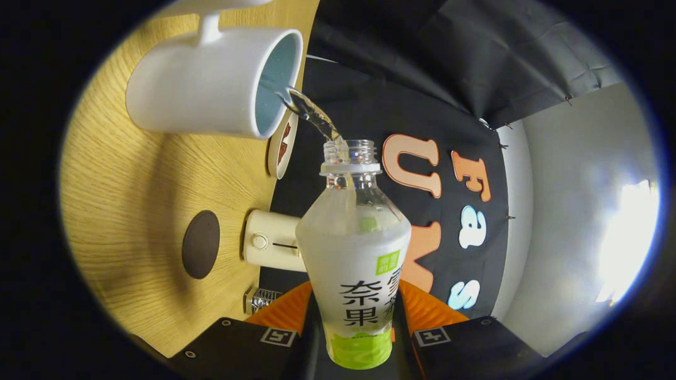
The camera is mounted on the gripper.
How far into the scene is the cream box-shaped appliance at pixel <271, 240>, counting from the camera, in centimeters?
Answer: 34.2
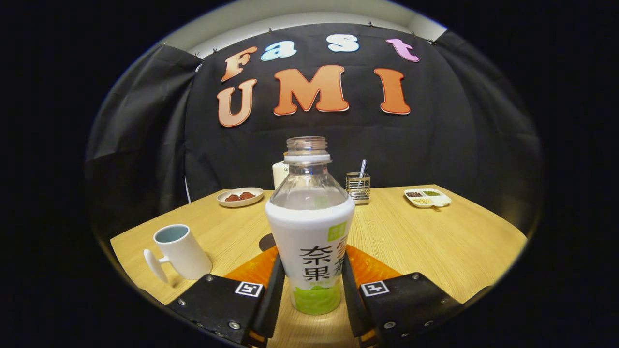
How far into the scene is the straw at pixel <363, 167>, counting from the camera, in centimeters?
Answer: 51.6
